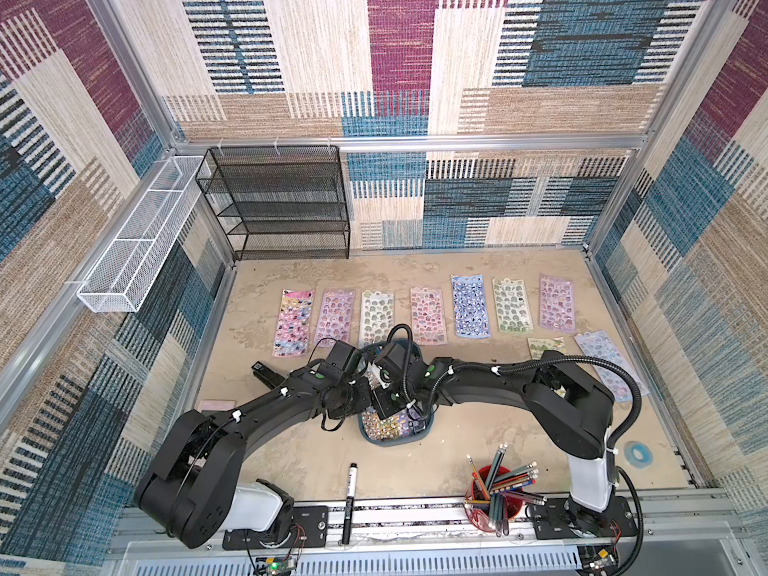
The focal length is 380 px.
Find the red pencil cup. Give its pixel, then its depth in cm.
(494, 497), 72.5 cm
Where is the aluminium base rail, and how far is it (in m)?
(441, 530), 0.747 m
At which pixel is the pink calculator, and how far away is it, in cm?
(203, 404), 90.0 cm
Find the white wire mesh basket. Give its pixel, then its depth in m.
(126, 271), 0.728 m
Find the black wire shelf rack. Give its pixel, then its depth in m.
(267, 202), 1.121 m
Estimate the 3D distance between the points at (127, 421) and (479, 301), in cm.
89.4
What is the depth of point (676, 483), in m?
0.80
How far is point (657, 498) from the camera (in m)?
0.79
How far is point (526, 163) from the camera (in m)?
1.04
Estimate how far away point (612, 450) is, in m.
0.54
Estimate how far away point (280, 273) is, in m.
1.18
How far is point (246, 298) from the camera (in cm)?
112.5
